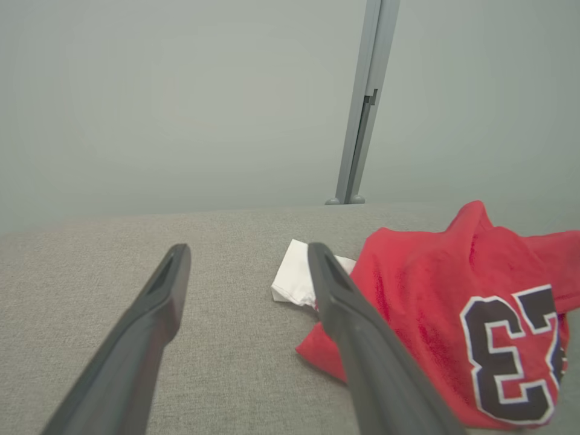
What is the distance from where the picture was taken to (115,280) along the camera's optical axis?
0.285 m

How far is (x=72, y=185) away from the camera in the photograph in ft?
2.101

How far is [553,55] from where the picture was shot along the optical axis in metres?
0.738

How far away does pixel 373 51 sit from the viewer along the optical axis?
0.661 m

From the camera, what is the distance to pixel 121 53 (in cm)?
54.6

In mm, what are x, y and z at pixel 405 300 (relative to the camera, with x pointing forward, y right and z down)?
(214, 80, 59)

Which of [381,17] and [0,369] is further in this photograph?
[381,17]

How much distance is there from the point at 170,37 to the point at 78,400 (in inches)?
26.05

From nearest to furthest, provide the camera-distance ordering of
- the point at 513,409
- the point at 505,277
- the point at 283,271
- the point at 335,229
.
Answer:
the point at 513,409 → the point at 505,277 → the point at 283,271 → the point at 335,229

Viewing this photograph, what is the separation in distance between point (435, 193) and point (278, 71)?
21.52 inches

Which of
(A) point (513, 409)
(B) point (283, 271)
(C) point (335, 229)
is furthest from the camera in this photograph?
(C) point (335, 229)

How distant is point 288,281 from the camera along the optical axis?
27.5cm

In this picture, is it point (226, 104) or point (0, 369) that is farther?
point (226, 104)

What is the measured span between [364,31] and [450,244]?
1.835 ft

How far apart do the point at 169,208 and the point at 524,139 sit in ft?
3.088

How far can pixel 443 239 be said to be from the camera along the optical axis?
250 mm

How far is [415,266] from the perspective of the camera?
0.759ft

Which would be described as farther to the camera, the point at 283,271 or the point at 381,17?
the point at 381,17

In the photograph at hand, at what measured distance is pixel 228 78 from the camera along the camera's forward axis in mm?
614

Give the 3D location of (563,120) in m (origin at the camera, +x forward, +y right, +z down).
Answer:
(0.831, 0.711, -0.253)

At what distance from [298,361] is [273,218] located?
9.28 inches

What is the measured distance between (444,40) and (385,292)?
677mm

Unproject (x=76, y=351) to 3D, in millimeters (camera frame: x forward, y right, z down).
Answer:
(211, -170, 107)
